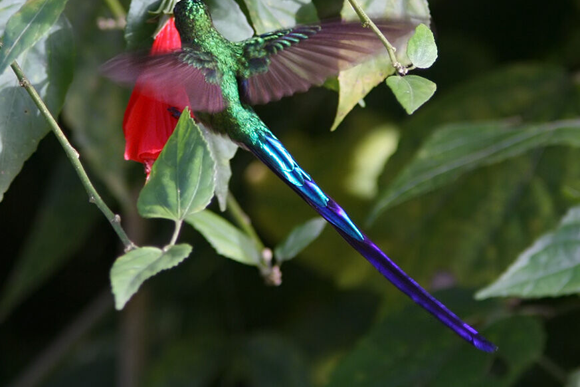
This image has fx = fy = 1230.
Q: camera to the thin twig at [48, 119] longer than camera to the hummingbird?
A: no
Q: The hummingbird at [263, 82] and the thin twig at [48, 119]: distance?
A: roughly 89mm
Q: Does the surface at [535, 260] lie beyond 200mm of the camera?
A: yes
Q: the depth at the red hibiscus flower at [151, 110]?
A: roughly 414mm
